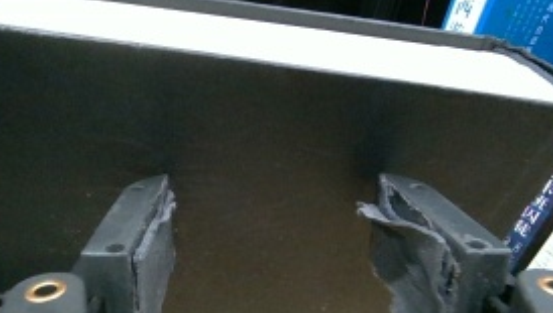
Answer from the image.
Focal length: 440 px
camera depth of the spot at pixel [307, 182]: 10.1 cm.
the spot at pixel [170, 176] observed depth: 10.0 cm.
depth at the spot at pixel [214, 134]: 9.4 cm.
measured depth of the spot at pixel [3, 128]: 8.7 cm.
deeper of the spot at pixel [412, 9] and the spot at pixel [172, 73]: The spot at pixel [412, 9].
